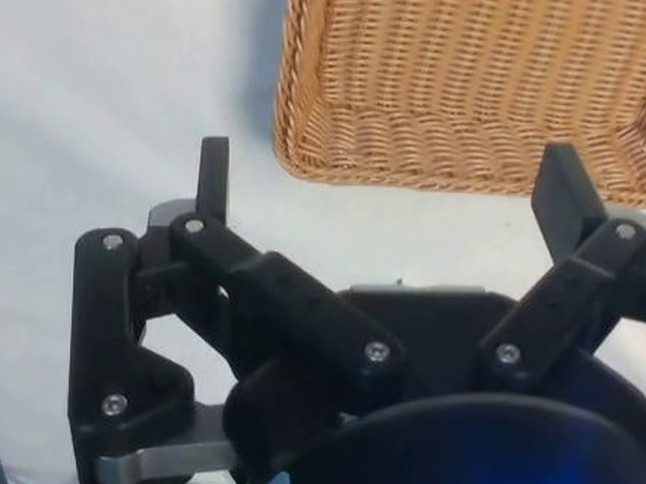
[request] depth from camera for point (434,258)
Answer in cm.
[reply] I'd estimate 75.3cm.
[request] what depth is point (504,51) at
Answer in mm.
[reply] I'd estimate 618mm.
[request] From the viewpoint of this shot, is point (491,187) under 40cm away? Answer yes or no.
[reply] no
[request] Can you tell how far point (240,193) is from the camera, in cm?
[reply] Estimated at 69.4cm.
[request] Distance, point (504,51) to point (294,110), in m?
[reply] The distance is about 0.153m.
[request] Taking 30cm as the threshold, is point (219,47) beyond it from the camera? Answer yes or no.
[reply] yes
